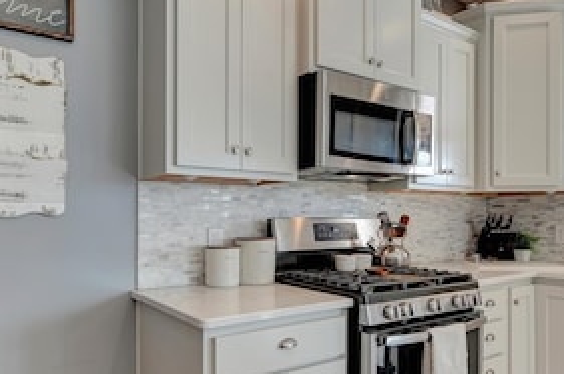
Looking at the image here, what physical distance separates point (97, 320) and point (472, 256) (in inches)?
109

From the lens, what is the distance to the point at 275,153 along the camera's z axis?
2123 mm

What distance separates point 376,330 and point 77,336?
1196mm

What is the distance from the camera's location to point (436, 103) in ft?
9.87

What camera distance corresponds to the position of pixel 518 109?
316 centimetres

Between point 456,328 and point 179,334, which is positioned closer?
point 179,334

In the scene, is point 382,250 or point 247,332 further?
point 382,250

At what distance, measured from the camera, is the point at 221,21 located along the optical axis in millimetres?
1979

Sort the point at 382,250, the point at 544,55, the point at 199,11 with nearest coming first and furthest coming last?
the point at 199,11 < the point at 382,250 < the point at 544,55

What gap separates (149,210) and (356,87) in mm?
1128

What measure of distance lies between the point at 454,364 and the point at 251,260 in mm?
1001

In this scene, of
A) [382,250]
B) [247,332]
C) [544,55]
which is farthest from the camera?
[544,55]

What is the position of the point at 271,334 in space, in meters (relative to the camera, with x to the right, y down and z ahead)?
(-0.04, 0.52, 1.63)

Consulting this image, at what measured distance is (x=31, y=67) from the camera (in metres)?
1.77

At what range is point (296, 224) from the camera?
97.9 inches

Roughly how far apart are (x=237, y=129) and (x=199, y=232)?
0.54 m

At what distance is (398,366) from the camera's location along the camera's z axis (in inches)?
76.5

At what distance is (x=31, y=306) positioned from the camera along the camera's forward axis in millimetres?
1743

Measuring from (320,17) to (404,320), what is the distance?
1.39 metres

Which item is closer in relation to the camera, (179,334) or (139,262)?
(179,334)

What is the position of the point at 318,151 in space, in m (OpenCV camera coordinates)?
(0.15, -0.15, 2.15)

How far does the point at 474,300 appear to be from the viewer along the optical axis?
2.25 metres

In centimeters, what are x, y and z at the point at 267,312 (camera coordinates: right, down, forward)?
(-5, 44, 159)
